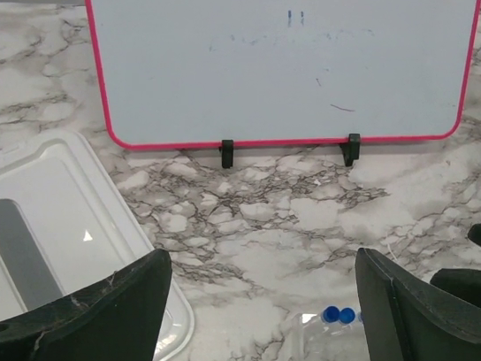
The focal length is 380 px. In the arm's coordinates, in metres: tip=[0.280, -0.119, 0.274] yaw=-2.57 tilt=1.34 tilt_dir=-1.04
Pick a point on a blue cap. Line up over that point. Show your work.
Blue cap: at (347, 314)
Going straight down, the gripper lands at: (237, 344)
Gap right in the image ≈ 0.087 m
Gap up in the image ≈ 0.014 m
Image right, in the arm's axes = (cos(yaw), sin(yaw)) = (cos(-2.57), sin(-2.57)) = (-0.841, -0.541)
Image up, in the arm's axes = (-sin(yaw), cos(yaw)) = (0.541, -0.841)
Move = gap right × image right + gap up × image up = 0.087 × (-0.841, -0.541) + 0.014 × (0.541, -0.841) = (-0.066, -0.059) m
New position = tip + move = (0.280, -0.119) + (-0.066, -0.059) = (0.214, -0.178) m
Distance to move = √((-0.066)² + (-0.059)²) = 0.089 m
Lined up before moving (within 0.02 m)? 0.089 ≥ 0.02, so no
